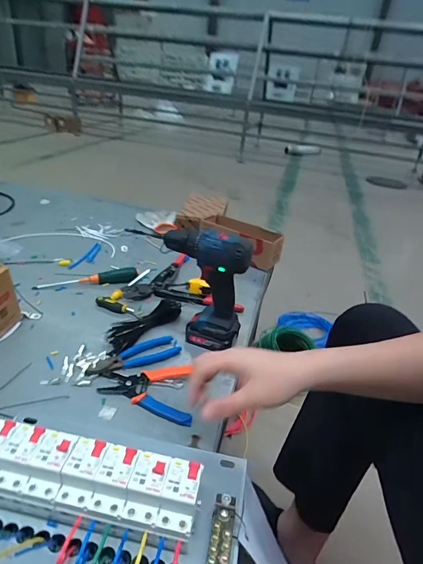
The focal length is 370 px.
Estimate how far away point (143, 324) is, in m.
0.714
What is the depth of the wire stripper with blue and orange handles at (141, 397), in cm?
59.7
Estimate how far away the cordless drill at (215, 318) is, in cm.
67.7
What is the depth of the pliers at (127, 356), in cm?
64.7
